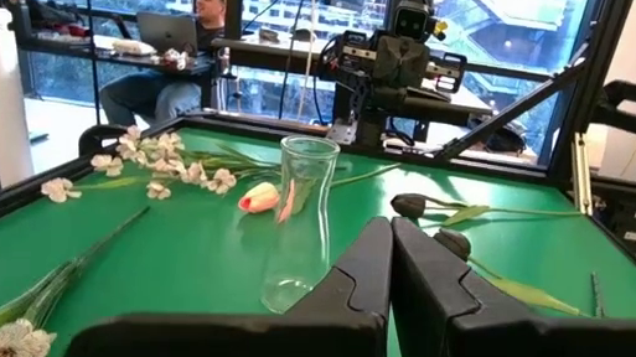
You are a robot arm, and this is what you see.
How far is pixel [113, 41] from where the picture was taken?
2.15 metres
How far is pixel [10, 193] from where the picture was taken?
0.46 metres
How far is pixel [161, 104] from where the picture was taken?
2.47 metres
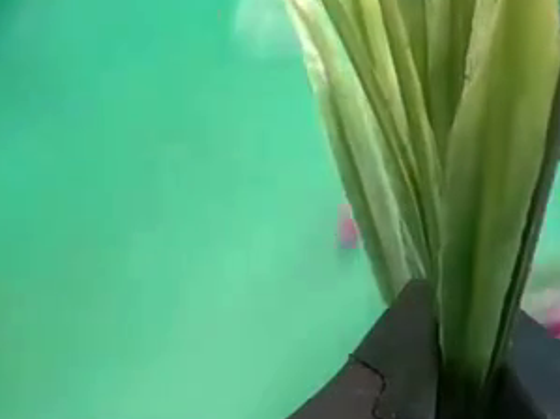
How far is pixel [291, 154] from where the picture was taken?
0.36 metres
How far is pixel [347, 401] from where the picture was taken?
0.06 metres
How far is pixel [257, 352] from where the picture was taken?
0.31 metres
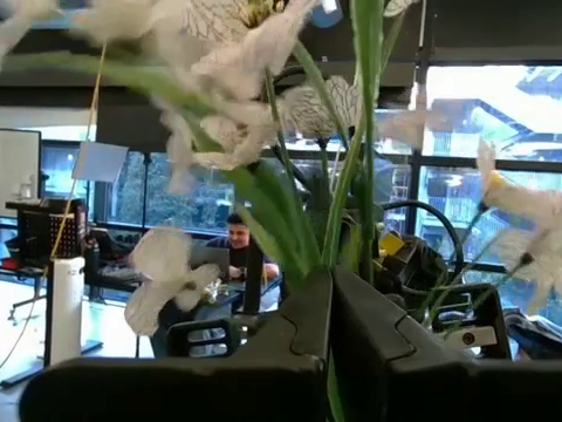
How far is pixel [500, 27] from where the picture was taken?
2.78 metres
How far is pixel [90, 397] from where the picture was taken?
0.04 metres
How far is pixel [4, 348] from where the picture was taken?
2.85 metres
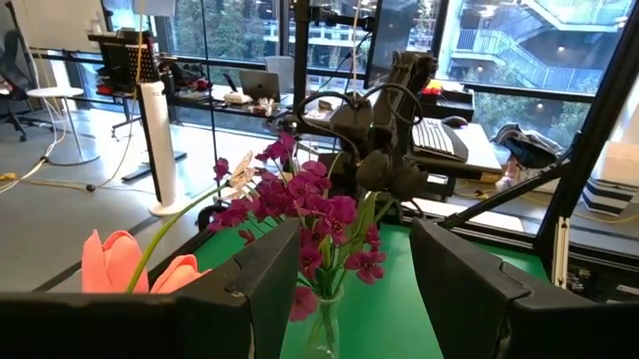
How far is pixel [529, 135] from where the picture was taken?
3.04 metres
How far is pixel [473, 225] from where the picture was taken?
0.82 metres
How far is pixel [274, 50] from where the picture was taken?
3.39 metres
